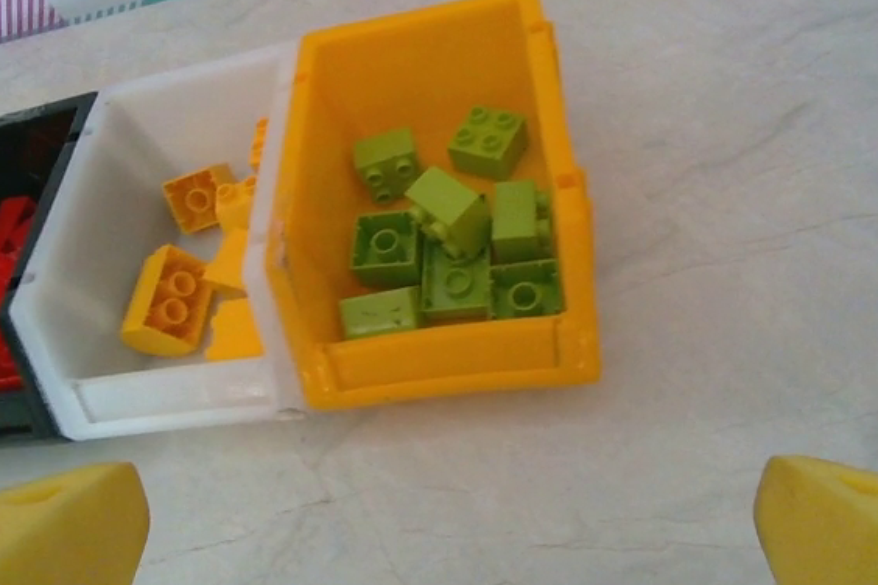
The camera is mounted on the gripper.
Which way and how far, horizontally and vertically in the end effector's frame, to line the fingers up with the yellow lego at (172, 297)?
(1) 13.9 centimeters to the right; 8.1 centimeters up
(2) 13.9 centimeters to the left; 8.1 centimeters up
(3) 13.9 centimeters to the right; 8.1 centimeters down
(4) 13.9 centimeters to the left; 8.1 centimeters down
4
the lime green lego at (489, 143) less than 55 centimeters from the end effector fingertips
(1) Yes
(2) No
1
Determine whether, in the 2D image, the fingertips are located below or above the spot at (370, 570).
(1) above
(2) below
1
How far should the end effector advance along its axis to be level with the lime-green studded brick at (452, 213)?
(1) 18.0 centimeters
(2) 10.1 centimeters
1
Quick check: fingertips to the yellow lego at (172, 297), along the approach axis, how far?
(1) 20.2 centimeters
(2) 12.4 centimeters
1
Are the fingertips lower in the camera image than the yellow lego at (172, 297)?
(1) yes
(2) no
1
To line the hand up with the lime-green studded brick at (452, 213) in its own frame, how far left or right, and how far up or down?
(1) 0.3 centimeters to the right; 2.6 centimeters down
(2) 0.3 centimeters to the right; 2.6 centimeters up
1
